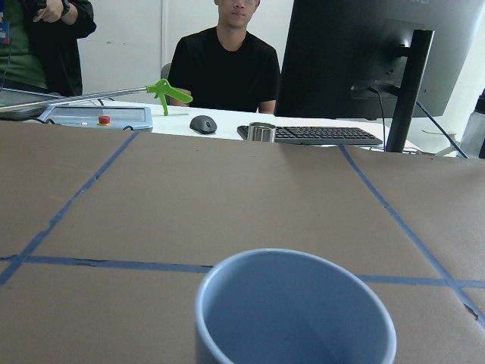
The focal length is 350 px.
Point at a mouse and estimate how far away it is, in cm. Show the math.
Pixel: (201, 124)
Opposite edges: (189, 125), (216, 125)
Size in the image = 216 - 189 = 27 px
Actual size ≈ 8.5 cm
Depth = focal length * actual size / size in the image = 350 * 8.5 / 27 = 110.2 cm
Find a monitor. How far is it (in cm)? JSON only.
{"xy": [356, 60], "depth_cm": 74.7}
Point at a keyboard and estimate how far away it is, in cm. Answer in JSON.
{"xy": [311, 136], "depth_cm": 106.8}
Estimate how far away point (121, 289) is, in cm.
28.7
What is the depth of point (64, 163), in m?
0.511
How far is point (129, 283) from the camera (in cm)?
29.4
